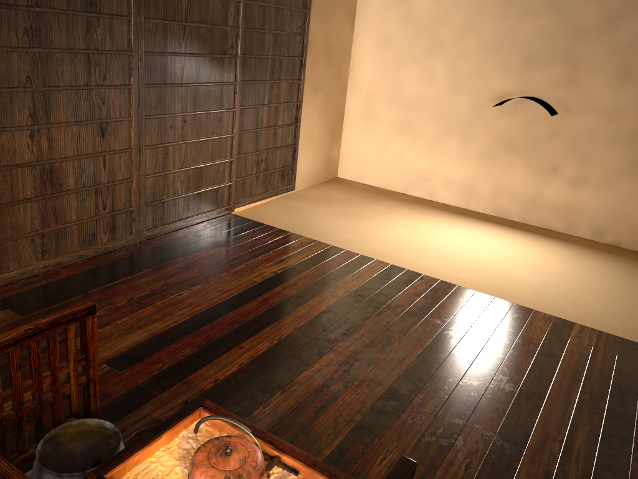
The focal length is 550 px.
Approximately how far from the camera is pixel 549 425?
89.5 inches

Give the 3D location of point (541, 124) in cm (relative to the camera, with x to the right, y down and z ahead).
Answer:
(191, -85, 475)

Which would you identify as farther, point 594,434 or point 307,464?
point 594,434

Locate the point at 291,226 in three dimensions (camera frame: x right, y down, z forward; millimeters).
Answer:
(-216, 21, 4409)

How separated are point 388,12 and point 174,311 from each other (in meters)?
3.71

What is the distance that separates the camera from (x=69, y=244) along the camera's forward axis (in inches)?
127

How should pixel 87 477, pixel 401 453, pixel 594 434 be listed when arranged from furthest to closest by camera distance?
pixel 594 434 → pixel 401 453 → pixel 87 477

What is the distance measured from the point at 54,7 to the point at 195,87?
1099 millimetres

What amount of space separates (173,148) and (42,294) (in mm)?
1308

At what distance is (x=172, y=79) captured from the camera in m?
3.58

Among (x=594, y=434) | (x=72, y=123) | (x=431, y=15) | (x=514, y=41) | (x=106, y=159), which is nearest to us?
(x=594, y=434)

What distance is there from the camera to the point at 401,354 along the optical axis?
2.67m

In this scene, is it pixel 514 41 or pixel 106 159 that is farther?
pixel 514 41

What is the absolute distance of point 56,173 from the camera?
3.04 meters

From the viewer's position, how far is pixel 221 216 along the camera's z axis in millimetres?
4324

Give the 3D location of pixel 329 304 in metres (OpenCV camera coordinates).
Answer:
(0.06, 0.45, 3.10)

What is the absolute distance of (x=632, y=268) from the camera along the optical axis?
4207mm

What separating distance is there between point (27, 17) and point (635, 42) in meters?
4.19

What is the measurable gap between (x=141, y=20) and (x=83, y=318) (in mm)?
2082

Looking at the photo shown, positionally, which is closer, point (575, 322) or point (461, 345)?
point (461, 345)

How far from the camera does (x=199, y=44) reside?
146 inches

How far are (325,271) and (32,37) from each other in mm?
2061

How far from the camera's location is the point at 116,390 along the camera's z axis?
2.20 metres
